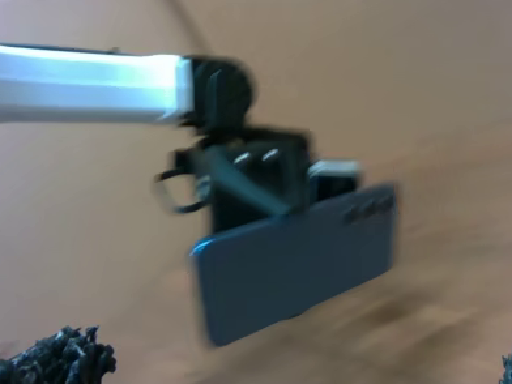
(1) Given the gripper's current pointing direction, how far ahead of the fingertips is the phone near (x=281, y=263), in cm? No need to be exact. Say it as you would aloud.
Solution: Fifteen centimetres.
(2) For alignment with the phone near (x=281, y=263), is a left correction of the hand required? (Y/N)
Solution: Y.
